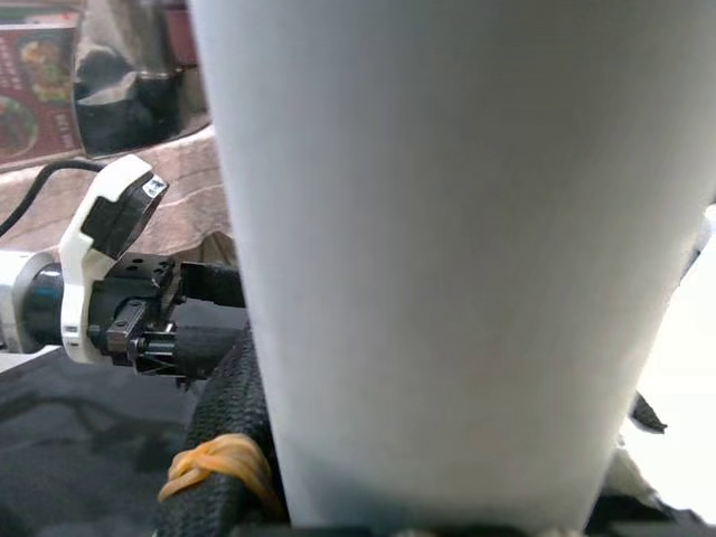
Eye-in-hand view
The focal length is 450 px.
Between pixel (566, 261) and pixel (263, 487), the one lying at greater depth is pixel (263, 487).
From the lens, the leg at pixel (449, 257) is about 4.3cm away.
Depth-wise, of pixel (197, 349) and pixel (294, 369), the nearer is pixel (294, 369).
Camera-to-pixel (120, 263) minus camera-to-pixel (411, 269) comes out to 20.8cm.
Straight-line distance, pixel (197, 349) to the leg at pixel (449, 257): 20.7cm.
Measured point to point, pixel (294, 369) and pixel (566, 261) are 3.4cm apart.
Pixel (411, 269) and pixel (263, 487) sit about 4.4cm from each other.
